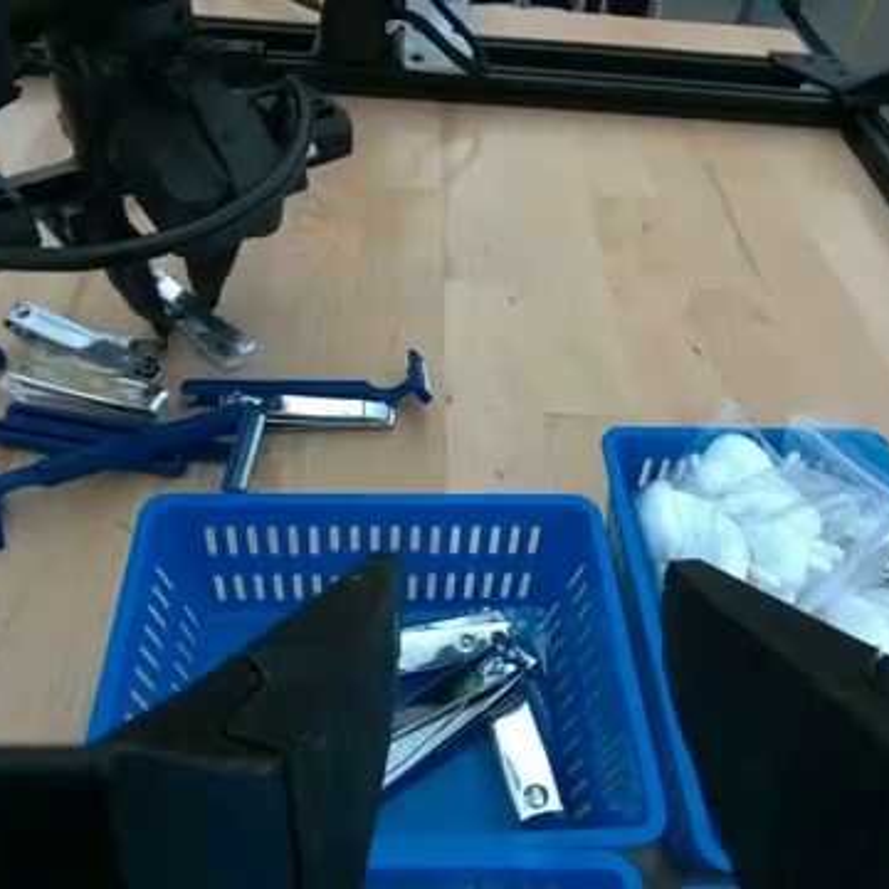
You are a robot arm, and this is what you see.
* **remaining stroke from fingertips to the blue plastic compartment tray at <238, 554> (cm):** 15.0
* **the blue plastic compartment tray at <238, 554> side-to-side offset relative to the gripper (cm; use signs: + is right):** -8.3
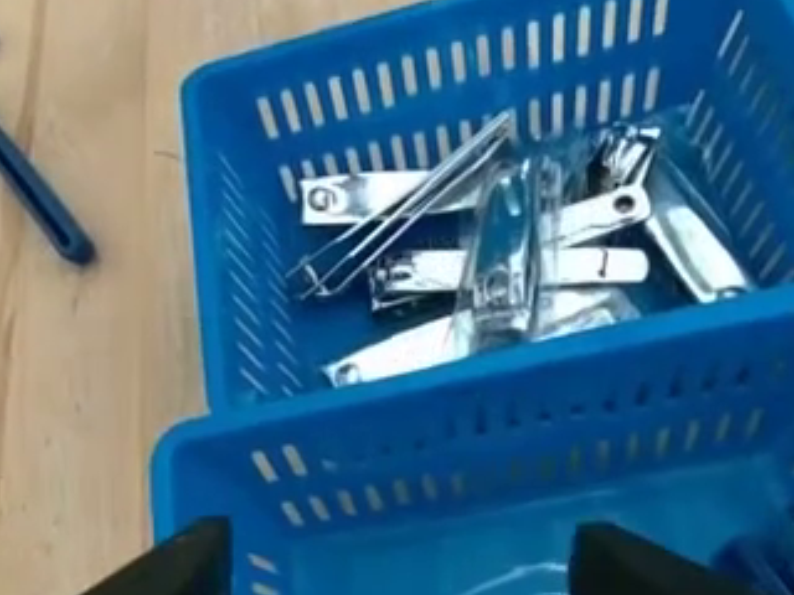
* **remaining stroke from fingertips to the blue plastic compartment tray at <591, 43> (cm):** 14.8
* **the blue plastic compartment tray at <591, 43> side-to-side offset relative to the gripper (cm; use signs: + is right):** 6.6
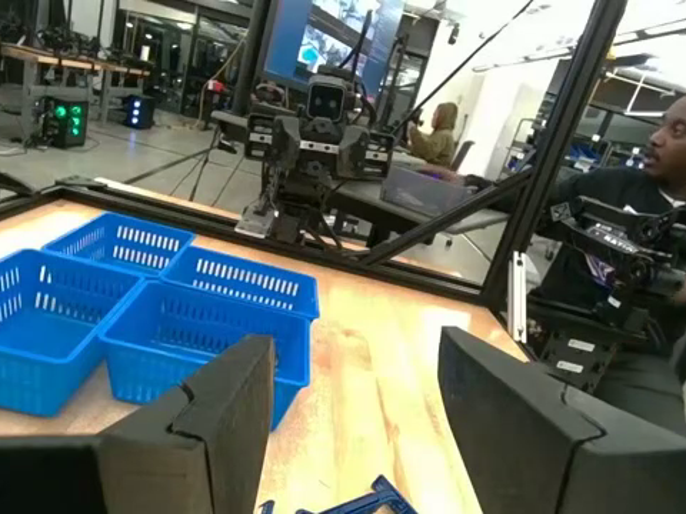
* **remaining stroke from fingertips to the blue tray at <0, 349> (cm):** 14.6
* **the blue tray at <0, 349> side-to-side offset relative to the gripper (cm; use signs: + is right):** -19.9
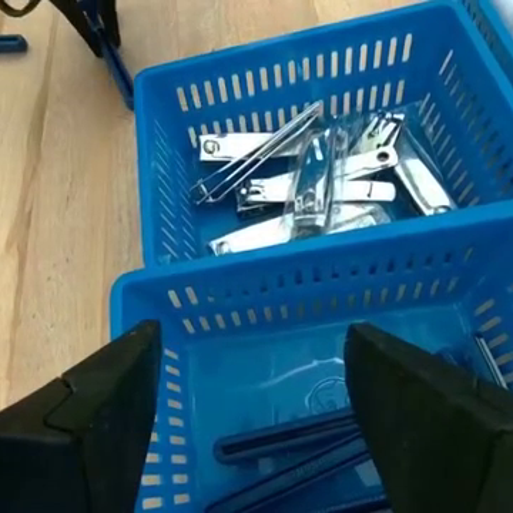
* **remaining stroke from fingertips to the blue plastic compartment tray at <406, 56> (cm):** 14.8
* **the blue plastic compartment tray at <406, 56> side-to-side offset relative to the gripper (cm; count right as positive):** 8.8
